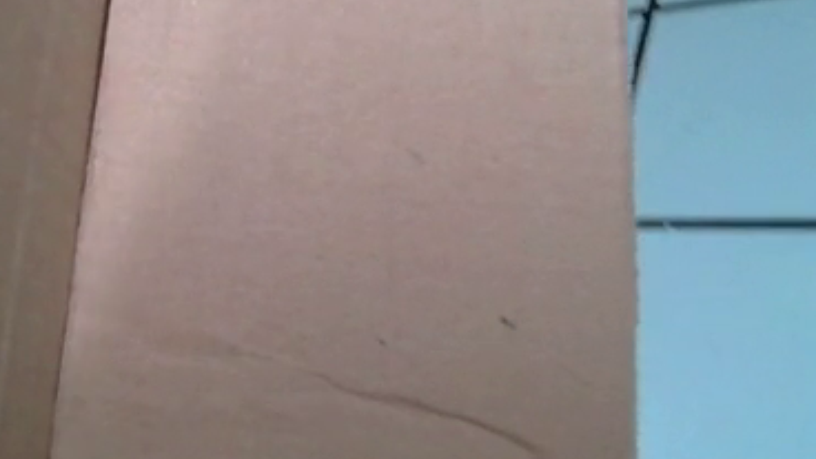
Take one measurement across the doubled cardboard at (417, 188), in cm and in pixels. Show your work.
Actual span ≈ 3.5 cm
Endpoints: (90, 190), (626, 188)
Span in the image = √((626 − 90)² + (190 − 188)²) = 536 px
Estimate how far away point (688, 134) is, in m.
0.28
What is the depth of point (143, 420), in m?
0.05
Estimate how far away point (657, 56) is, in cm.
31.2
